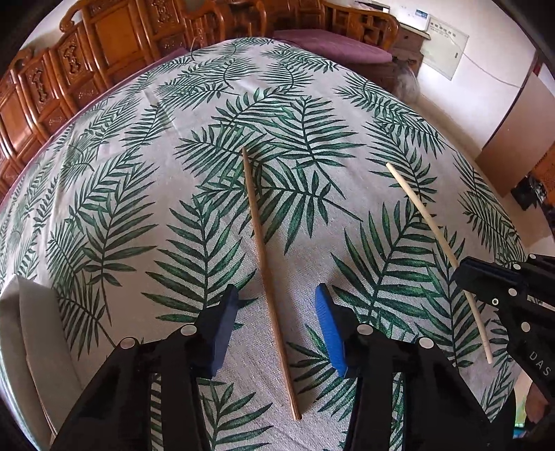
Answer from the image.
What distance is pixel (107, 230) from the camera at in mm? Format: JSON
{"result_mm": 147}

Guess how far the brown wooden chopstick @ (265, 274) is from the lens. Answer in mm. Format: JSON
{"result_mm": 132}

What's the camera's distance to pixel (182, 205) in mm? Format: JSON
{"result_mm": 154}

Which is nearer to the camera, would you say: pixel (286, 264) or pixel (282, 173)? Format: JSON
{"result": "pixel (286, 264)"}

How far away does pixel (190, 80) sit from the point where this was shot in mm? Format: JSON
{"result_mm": 254}

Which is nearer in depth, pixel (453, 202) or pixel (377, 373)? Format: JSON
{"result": "pixel (377, 373)"}

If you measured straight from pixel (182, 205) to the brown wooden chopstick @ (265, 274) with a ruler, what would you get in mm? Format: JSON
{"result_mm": 85}

